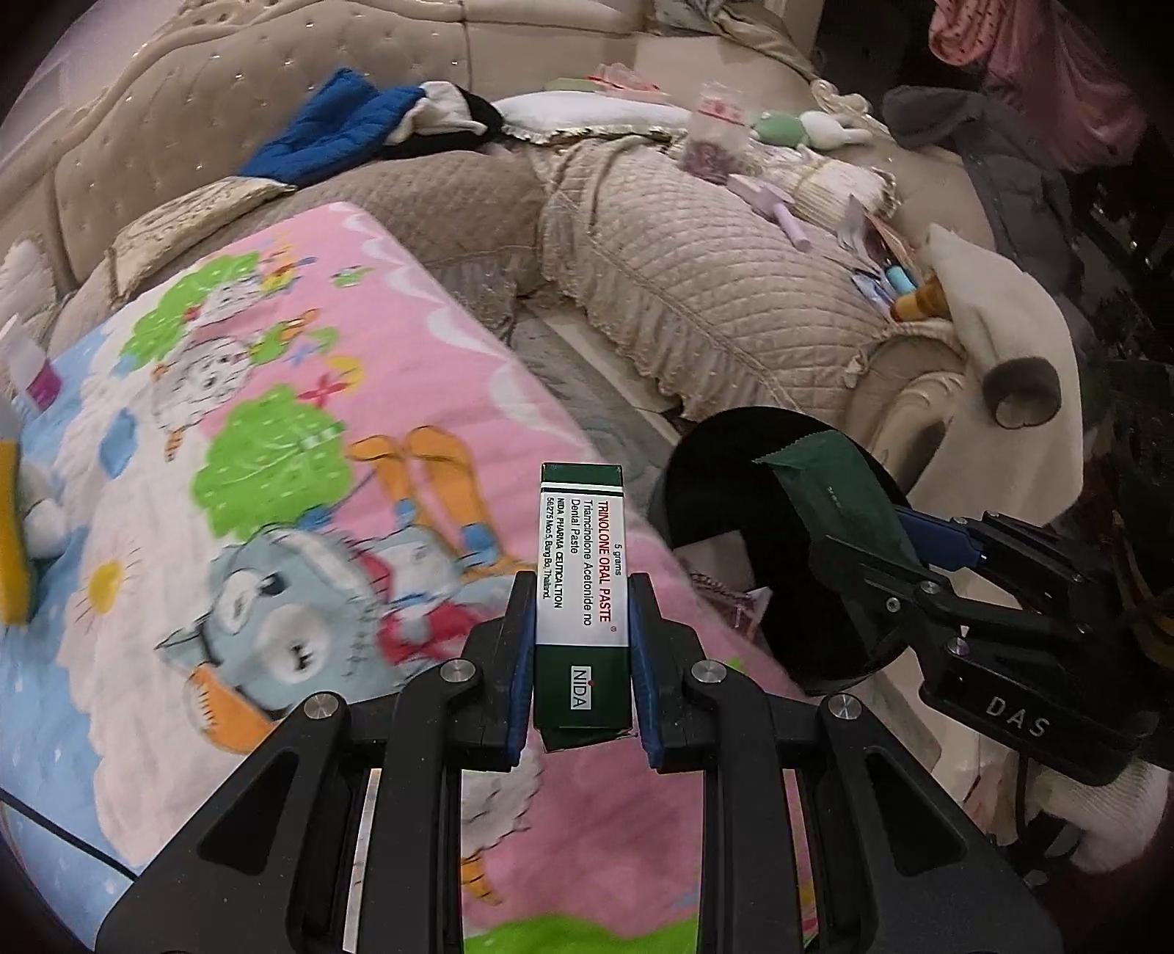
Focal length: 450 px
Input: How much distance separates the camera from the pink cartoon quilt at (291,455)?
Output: 19.0 cm
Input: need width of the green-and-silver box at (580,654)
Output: 2.1 cm
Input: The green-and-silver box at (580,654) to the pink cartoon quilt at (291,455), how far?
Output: 17.7 cm
